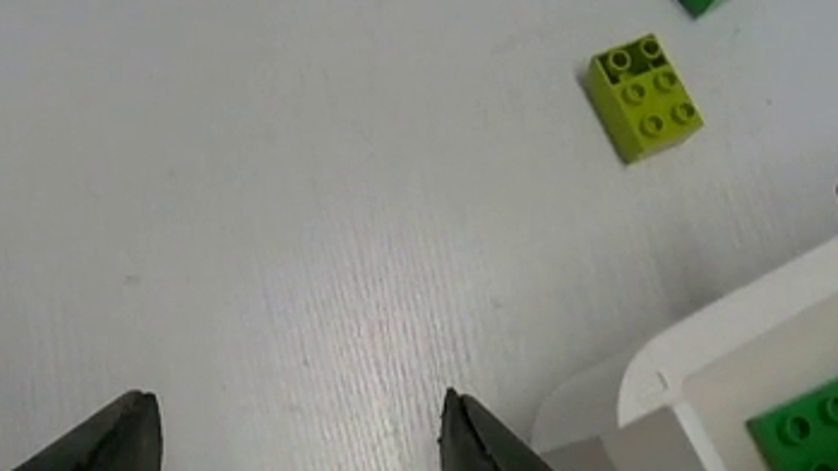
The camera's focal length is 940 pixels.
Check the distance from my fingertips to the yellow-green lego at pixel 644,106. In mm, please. Approximately 310 mm
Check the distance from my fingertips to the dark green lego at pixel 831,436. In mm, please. Approximately 220 mm
